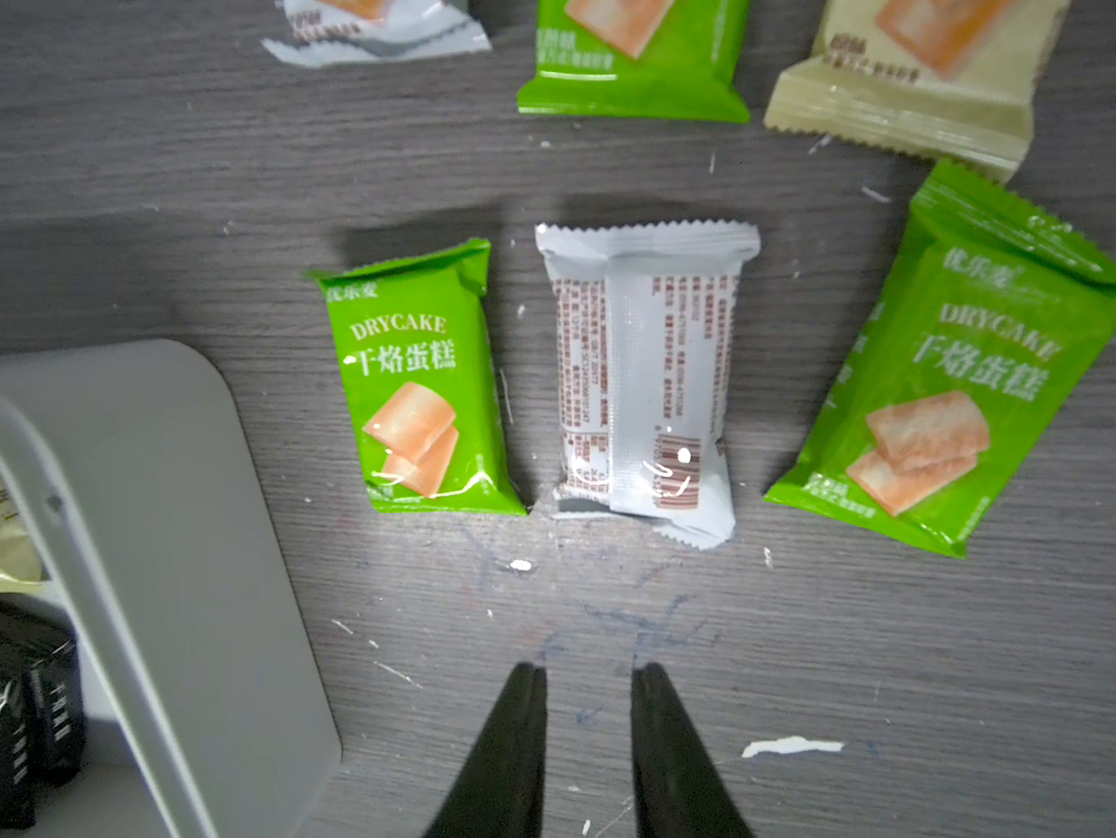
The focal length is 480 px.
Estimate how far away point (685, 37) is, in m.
0.103
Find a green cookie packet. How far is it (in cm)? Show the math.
Pixel: (639, 39)
Edge pixels: (537, 42), (739, 48)
Apparent size = sqrt((739 - 537)^2 + (48 - 42)^2) = 202 px
Actual size ≈ 4.4 cm
Distance = focal length * actual size / apparent size = 480 * 4.4 / 202 = 10.5 cm
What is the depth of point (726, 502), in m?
0.135
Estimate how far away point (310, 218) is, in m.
0.144
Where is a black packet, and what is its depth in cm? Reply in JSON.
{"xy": [44, 641], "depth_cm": 20.1}
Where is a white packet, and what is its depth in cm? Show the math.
Pixel: (644, 285)
Edge pixels: (648, 225), (654, 527)
Apparent size = sqrt((654 - 648)^2 + (527 - 225)^2) = 302 px
Actual size ≈ 7.7 cm
Distance = focal length * actual size / apparent size = 480 * 7.7 / 302 = 12.2 cm
